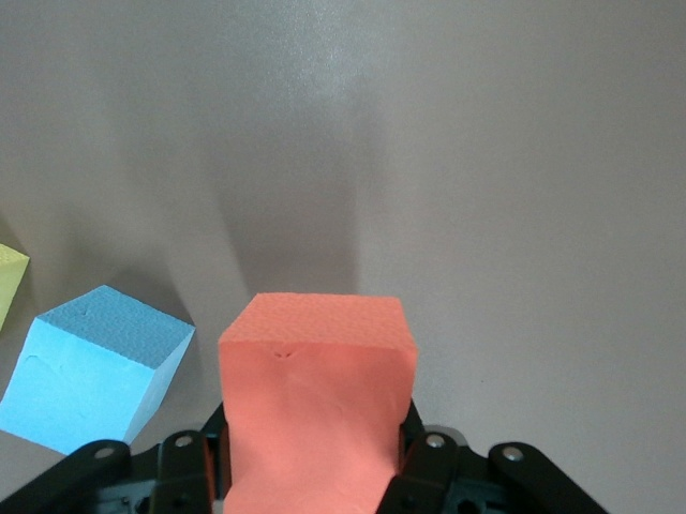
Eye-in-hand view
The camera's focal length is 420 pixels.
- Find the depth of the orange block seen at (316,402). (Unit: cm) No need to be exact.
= 12
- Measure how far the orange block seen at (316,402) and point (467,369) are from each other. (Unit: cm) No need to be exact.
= 16
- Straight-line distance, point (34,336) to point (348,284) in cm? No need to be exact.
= 16
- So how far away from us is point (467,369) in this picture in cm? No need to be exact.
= 26
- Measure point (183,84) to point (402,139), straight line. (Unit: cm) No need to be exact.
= 12
